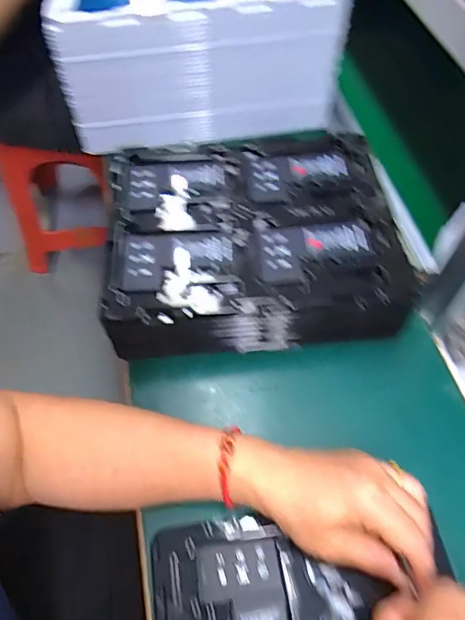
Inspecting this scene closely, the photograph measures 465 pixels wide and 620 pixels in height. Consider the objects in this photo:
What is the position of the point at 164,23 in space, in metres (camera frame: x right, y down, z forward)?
(-0.070, -0.299, 0.476)

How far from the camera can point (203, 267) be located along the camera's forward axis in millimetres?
438

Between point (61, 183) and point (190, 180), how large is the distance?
3.937ft

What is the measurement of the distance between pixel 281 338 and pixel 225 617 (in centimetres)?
22.1

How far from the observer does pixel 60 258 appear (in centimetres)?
138.2

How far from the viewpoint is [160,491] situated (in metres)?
0.365

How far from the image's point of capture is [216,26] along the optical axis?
491mm

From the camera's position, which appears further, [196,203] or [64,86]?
[64,86]

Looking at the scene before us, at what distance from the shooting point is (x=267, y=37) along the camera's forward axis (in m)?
0.507

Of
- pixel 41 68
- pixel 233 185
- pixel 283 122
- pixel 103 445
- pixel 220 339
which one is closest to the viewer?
pixel 103 445

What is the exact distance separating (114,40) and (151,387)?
36.4 centimetres

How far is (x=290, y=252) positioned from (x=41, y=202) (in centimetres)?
139.4

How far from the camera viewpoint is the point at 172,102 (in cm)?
56.2

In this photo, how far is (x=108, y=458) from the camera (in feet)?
1.182

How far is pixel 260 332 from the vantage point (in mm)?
439

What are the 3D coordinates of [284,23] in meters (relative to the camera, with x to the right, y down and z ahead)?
(0.056, -0.308, 0.495)

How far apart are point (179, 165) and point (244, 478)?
32.2 cm

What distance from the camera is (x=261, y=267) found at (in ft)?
1.427

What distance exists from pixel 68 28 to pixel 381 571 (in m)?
0.554

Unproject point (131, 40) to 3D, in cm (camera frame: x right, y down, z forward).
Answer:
(-10.7, -28.6, 48.5)

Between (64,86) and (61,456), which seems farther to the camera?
(64,86)

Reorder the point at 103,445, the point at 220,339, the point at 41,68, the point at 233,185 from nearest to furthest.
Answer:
the point at 103,445 < the point at 220,339 < the point at 233,185 < the point at 41,68
